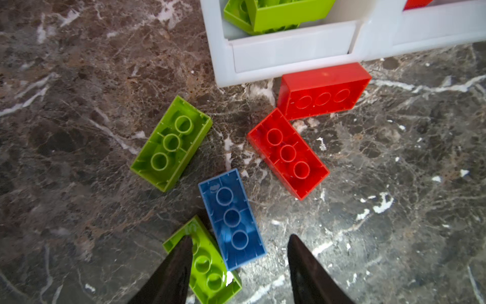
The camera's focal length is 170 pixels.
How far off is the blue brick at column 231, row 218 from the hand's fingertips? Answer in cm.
3.7

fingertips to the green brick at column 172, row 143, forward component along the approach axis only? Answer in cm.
6.5

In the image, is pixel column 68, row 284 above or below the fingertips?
Below

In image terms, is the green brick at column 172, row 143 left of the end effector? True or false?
True

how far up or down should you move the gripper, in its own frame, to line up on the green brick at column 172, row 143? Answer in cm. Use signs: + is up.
2.7

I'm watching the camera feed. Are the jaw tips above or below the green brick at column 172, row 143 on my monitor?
Below

